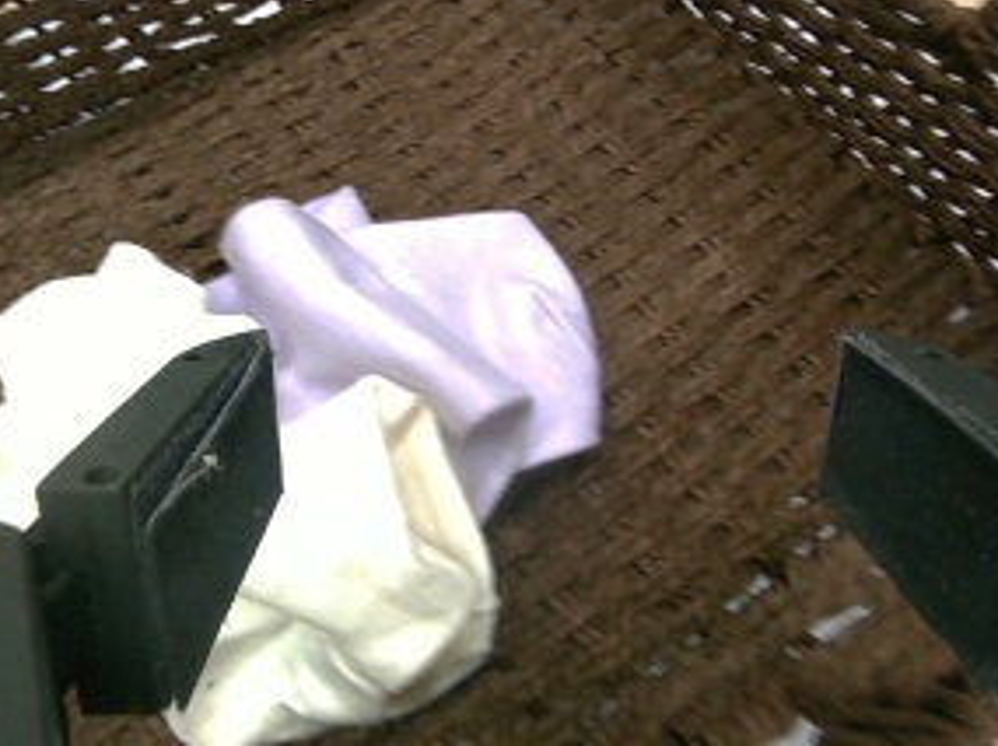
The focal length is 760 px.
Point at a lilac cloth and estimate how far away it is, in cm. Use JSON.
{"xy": [348, 316], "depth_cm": 17.9}
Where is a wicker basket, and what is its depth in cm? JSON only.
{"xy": [50, 75], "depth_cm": 24.1}
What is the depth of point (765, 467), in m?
0.215
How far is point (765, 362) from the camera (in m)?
0.227
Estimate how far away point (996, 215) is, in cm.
21.7
